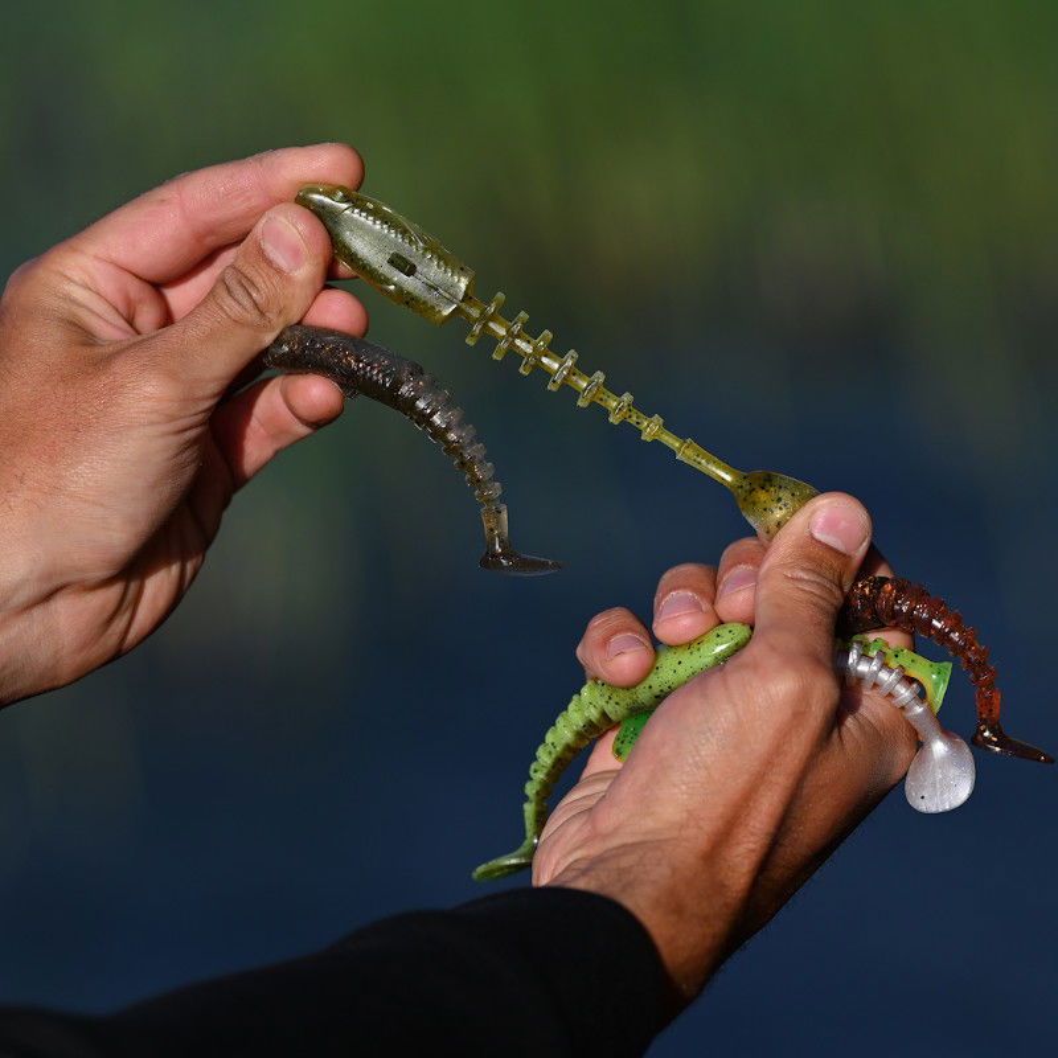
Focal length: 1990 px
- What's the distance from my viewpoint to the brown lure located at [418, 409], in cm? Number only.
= 49.0
